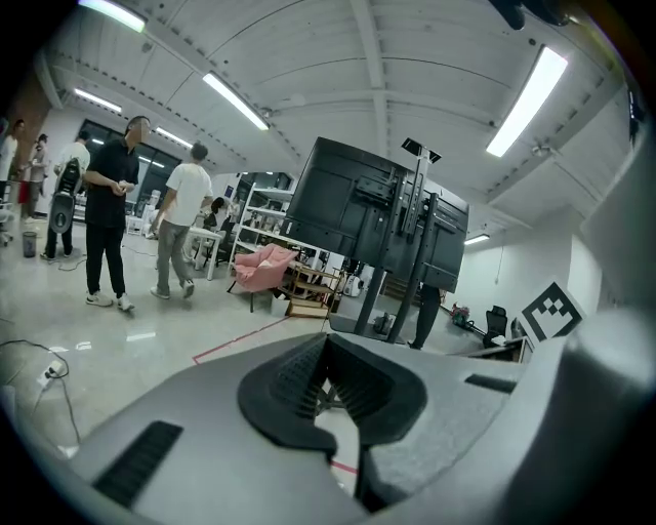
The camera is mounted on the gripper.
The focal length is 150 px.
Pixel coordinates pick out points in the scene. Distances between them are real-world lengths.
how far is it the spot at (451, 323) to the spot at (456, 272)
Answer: 12.0ft.
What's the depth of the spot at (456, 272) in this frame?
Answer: 2.9ft.
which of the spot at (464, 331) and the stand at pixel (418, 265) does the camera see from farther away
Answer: The spot at (464, 331).
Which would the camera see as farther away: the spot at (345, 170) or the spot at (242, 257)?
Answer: The spot at (242, 257).
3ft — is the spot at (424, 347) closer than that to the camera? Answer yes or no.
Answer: No.
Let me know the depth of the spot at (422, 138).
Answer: 5.3ft.
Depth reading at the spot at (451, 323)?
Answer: 10.6ft.
